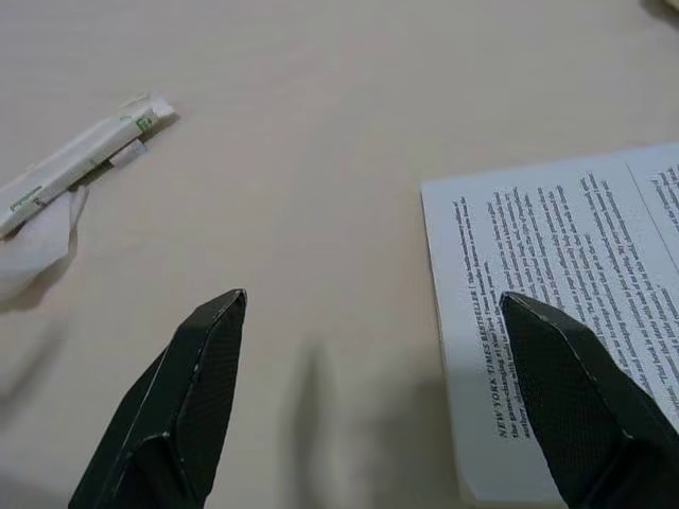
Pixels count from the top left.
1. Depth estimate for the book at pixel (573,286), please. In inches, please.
6.7 in.
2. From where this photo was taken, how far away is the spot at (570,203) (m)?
0.194 m.
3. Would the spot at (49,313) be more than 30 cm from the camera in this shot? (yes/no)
No.
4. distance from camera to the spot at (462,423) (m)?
0.145 m.
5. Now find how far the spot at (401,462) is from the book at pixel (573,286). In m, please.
0.095 m.
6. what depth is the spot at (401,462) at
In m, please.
0.161 m.
